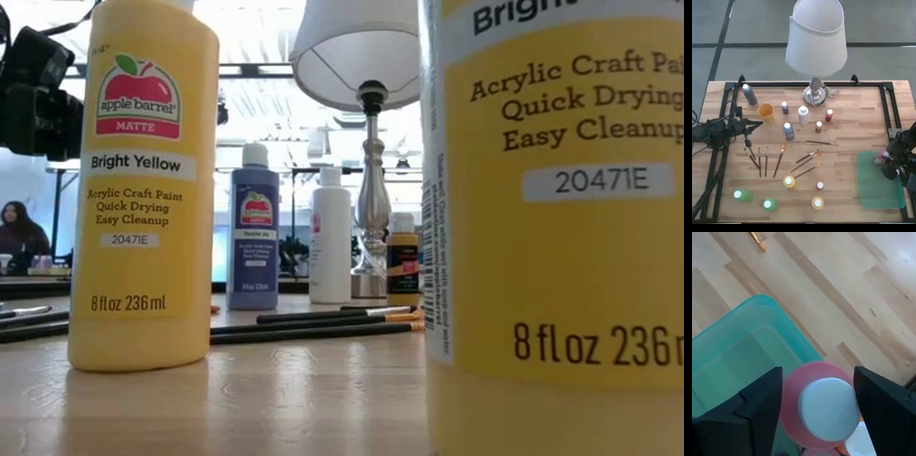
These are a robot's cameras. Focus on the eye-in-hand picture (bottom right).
Relative to the camera, is pixel (863,320) farther off than pixel (839,400)?
Answer: yep
Camera distance of the pink paint bottle at (791,418) (centimeters)?
Answer: around 10.5 cm
Report the depth value at pixel (748,358). (Unit: centimeters)
Answer: around 25.2 cm
Distance to pixel (790,337) exceeds distance to pixel (734,436) by how much (centimeters)?
Answer: around 21.6 cm
